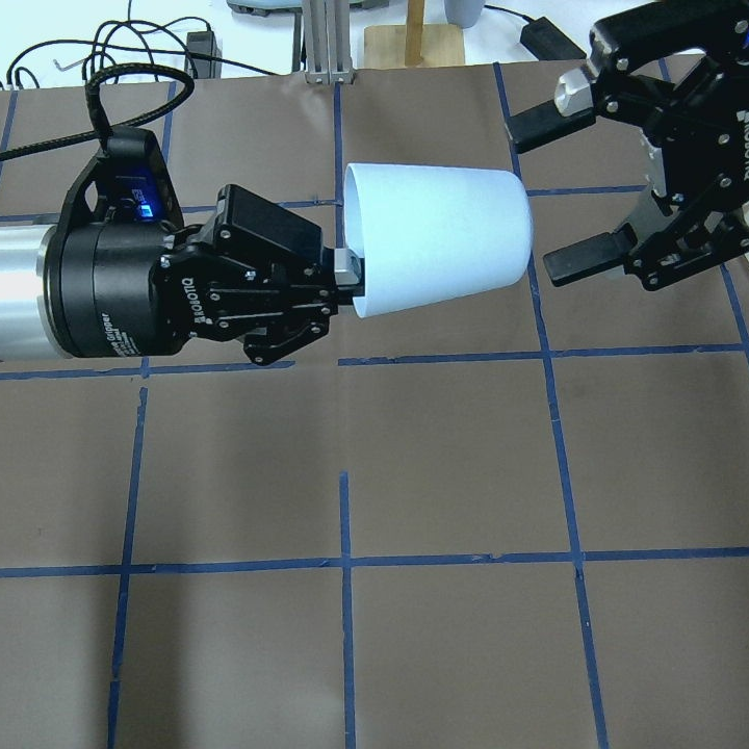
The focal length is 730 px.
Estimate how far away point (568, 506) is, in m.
0.797
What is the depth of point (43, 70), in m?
1.220
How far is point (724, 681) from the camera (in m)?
0.720
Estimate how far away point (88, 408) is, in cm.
87.8
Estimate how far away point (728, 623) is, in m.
0.742
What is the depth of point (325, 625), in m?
0.761
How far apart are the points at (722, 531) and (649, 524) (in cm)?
7.5
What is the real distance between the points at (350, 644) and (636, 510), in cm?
34.3
